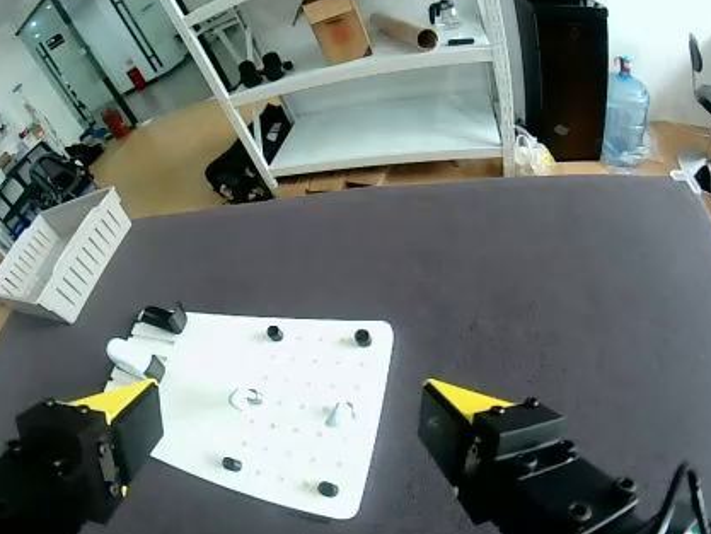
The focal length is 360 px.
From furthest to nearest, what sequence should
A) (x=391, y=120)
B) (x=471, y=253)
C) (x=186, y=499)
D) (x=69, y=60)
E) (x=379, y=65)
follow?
(x=69, y=60)
(x=391, y=120)
(x=379, y=65)
(x=471, y=253)
(x=186, y=499)

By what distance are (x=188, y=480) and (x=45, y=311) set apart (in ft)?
1.222

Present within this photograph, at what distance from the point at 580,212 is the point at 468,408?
0.322 m

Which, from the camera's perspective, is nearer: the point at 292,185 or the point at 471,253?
the point at 471,253

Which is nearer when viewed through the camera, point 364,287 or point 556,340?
point 556,340

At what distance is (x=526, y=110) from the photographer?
147.1 centimetres

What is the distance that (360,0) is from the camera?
4.259ft

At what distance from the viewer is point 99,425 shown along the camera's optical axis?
0.196 feet

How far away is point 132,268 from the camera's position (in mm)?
457

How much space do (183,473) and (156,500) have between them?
42mm

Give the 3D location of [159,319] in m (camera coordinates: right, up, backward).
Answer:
(-0.204, -0.057, -0.337)

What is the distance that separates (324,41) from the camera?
113.1 centimetres

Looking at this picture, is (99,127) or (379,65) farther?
(99,127)

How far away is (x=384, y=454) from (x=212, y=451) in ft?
0.461

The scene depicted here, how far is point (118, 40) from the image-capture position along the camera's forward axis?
2.749 meters

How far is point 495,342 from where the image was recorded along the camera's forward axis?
266 millimetres

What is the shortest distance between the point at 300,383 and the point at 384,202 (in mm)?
218

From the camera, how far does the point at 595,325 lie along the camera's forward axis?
0.246 m

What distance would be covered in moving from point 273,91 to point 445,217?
3.982 ft

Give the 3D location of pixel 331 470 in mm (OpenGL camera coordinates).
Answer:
(-12, -144, -228)

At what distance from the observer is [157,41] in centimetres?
283.2

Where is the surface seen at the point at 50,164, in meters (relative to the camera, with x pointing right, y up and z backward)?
(-2.279, 0.792, -1.928)

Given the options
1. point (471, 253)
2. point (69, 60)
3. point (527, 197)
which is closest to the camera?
point (471, 253)
